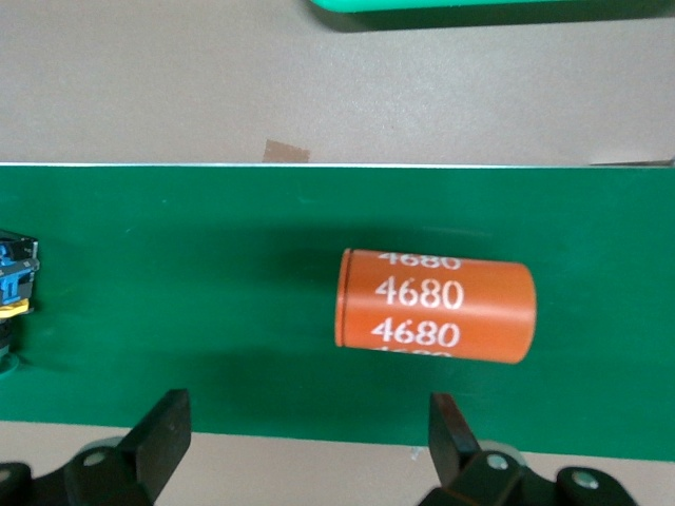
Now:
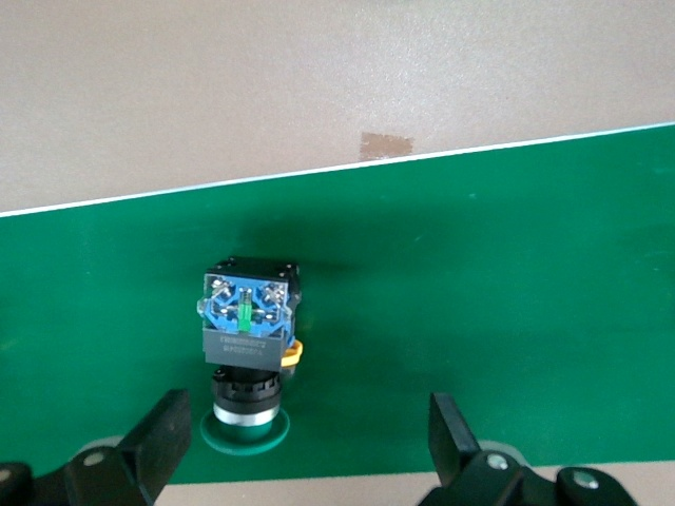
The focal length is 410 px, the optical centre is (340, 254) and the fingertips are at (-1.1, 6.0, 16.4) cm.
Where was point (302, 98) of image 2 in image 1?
[218, 102]
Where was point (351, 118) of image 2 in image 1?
[259, 126]
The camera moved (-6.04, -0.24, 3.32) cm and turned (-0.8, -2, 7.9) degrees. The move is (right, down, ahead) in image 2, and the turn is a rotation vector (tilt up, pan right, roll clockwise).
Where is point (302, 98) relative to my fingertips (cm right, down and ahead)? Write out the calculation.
Same point in image 1: (218, 102)
Lens distortion: small
With the camera's turn undone = (218, 102) rotated by (0.8, 2, -7.9) degrees = (213, 114)
Disparity in x = 213 − 302 = -89 px
Pixels from centre = 213 − 340 = -127 px
Depth = (focal length × move right − pixels from centre × move ahead) ÷ disparity = (410 × (-6.04) − (-127) × 3.32) ÷ (-89) = (-2476.4 − (-421.64)) ÷ (-89) = -2054.76 ÷ (-89) = 23.1 cm
Right of the camera = (x − centre x) × depth ÷ focal length = (302 − 340) × 23.1 ÷ 410 = -2.1 cm
Down from the camera = (y − centre y) × depth ÷ focal length = (98 − 254) × 23.1 ÷ 410 = -8.8 cm
Offset = (right, down, depth) − fingertips = (-2.1, -8.8, 23.1) − (-1.1, 6.0, 16.4) = (-1.0, -14.8, 6.7) cm
Would closing now pinch that exact spot? no
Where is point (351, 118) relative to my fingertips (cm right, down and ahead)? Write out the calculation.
Same point in image 1: (259, 126)
Lens distortion: small
With the camera's turn undone = (259, 126) rotated by (0.8, 2, -7.9) degrees = (256, 132)
Disparity in x = 256 − 351 = -95 px
Pixels from centre = 256 − 340 = -84 px
Depth = (focal length × move right − pixels from centre × move ahead) ÷ disparity = (410 × (-6.04) − (-84) × 3.32) ÷ (-95) = (-2476.4 − (-278.88)) ÷ (-95) = -2197.52 ÷ (-95) = 23.1 cm
Right of the camera = (x − centre x) × depth ÷ focal length = (351 − 340) × 23.1 ÷ 410 = 0.6 cm
Down from the camera = (y − centre y) × depth ÷ focal length = (118 − 254) × 23.1 ÷ 410 = -7.7 cm
Offset = (right, down, depth) − fingertips = (0.6, -7.7, 23.1) − (-1.1, 6.0, 16.4) = (1.7, -13.7, 6.7) cm
Would closing now pinch that exact spot? no
